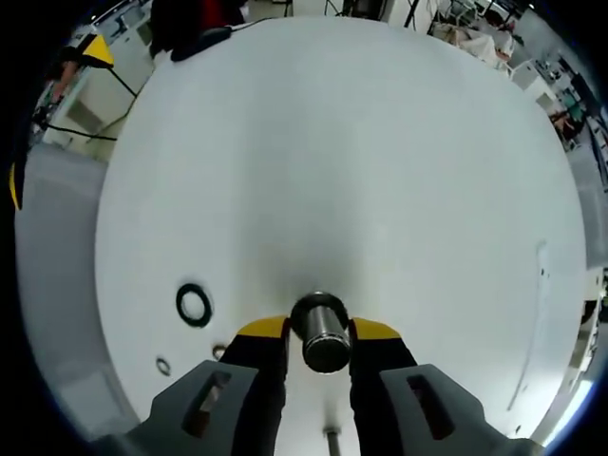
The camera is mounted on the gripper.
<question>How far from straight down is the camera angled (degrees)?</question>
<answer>11</answer>
